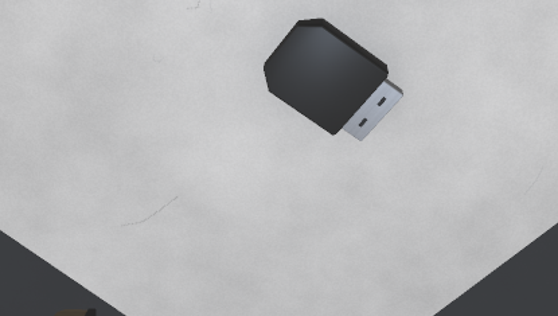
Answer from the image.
The depth at the plug seen at (331,78) is 251 millimetres.
From where the picture was taken, the point at (514,90) is about 259 millimetres away.
Along the camera's viewing axis, the point at (516,309) is 306 millimetres out.
The image puts the point at (229,114) at a depth of 268 millimetres.
The distance between the camera and the point at (164,51) comes out to 257 millimetres.
The distance between the lens and the point at (24,114) is 272 millimetres.
Looking through the camera, the point at (432,178) is about 278 millimetres away.
Looking through the camera, the point at (417,288) is about 303 millimetres away.
